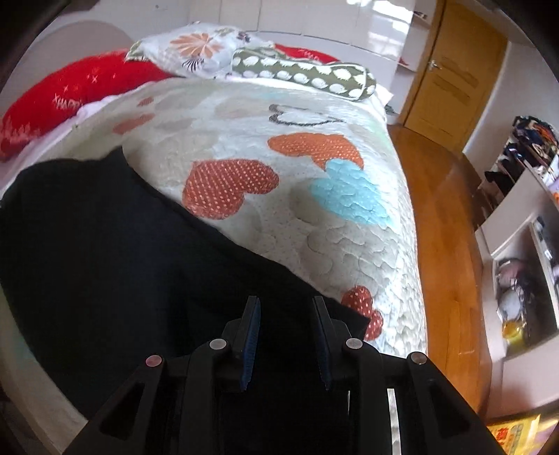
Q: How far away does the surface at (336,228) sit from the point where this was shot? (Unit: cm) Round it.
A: 18 centimeters
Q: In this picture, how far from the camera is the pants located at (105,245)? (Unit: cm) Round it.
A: 13 centimeters
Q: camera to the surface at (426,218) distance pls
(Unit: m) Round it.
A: 1.11 meters
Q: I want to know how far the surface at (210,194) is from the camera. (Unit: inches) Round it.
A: 7 inches
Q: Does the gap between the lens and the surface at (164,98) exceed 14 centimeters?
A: yep
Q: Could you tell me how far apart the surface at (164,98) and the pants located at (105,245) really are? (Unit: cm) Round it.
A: 43 centimeters
